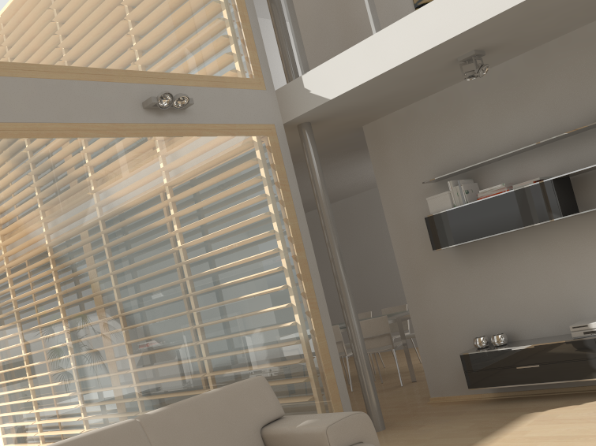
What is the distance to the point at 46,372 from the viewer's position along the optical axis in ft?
13.6

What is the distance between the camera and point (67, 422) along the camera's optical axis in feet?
13.6

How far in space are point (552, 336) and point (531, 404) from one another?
22.7 inches

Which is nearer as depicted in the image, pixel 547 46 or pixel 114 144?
pixel 114 144

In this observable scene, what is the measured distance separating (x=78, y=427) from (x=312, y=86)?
3.11m

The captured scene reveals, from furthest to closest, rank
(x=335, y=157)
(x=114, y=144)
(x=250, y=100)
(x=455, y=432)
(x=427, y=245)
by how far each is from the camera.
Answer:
(x=335, y=157)
(x=427, y=245)
(x=250, y=100)
(x=455, y=432)
(x=114, y=144)

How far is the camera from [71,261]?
4406 millimetres

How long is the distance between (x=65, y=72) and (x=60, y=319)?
165 cm

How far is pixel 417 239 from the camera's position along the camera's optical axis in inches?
253

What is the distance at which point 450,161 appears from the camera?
6.09 metres

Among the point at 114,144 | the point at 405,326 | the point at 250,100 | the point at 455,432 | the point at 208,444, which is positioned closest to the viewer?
the point at 208,444

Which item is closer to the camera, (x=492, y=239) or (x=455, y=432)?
(x=455, y=432)

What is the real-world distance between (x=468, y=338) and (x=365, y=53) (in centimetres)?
265

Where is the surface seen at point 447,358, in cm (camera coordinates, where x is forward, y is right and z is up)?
(631, 136, -123)

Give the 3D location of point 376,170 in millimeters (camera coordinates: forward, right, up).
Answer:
(6689, 757, 503)

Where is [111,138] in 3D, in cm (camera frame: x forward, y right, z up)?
(481, -127, 58)

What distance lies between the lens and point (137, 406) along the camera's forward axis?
4469 millimetres

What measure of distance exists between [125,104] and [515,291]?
3.43 meters

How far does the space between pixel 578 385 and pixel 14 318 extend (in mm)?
4147

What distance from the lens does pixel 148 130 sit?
5.02 m

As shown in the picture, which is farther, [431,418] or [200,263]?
[431,418]

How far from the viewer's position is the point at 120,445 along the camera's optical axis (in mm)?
3437

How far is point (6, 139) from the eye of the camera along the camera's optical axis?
170 inches
